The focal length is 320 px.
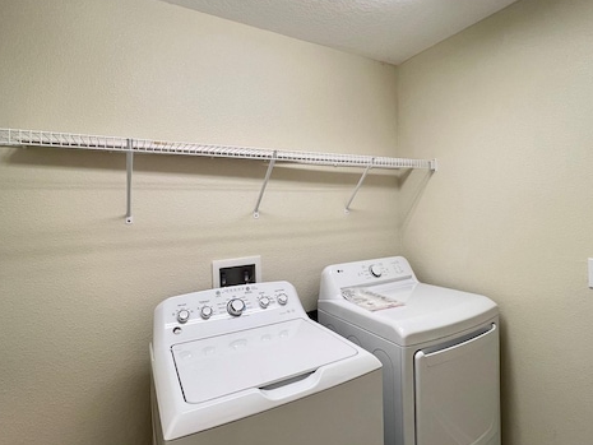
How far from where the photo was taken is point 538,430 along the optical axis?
56.5 inches

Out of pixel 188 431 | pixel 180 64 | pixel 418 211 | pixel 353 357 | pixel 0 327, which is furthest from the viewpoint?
pixel 418 211

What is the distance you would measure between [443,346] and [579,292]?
25.3 inches

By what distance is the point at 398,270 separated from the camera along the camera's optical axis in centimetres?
191

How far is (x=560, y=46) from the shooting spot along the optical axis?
1290 millimetres

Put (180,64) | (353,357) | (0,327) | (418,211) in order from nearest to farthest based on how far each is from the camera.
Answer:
(353,357)
(0,327)
(180,64)
(418,211)

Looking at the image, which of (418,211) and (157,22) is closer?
(157,22)

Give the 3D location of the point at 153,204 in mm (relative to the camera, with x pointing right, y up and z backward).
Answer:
(-642, 83, -1516)

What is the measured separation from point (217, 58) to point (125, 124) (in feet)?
1.84

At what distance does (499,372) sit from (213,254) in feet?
5.04

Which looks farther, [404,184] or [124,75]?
[404,184]

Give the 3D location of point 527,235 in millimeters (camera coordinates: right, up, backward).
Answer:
(1117, -61, -1444)

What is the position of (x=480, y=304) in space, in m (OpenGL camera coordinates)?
(0.88, -0.39, -1.45)

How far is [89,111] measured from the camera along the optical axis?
142 cm

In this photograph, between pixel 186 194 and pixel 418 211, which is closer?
pixel 186 194

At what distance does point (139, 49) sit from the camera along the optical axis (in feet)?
4.91

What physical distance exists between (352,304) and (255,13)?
1.52 meters

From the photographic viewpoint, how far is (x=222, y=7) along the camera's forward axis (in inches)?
61.4

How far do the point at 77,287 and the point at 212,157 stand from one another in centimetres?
80

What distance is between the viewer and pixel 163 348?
118 cm

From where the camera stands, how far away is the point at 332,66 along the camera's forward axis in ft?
6.38

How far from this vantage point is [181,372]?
1.03 metres

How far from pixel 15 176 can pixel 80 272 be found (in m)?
0.44
